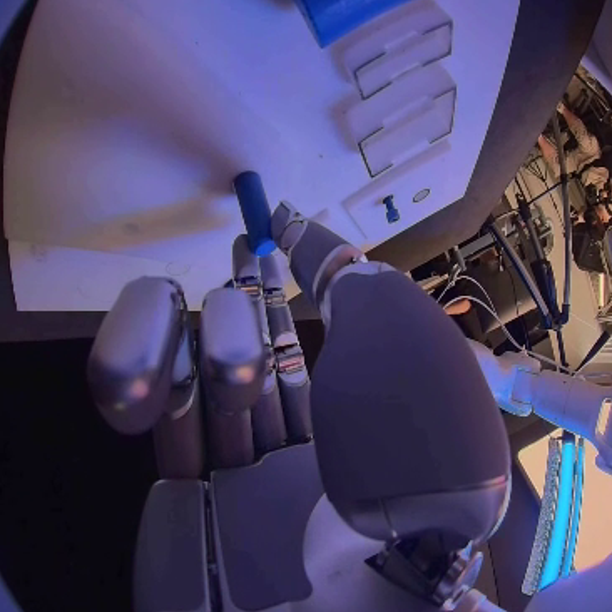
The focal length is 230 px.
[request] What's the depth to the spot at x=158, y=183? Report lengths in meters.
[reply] 0.11 m
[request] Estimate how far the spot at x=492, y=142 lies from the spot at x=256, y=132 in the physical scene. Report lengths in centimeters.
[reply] 26 cm
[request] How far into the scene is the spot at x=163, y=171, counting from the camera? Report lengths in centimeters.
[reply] 10 cm
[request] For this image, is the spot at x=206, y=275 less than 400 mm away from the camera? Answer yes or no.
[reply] yes
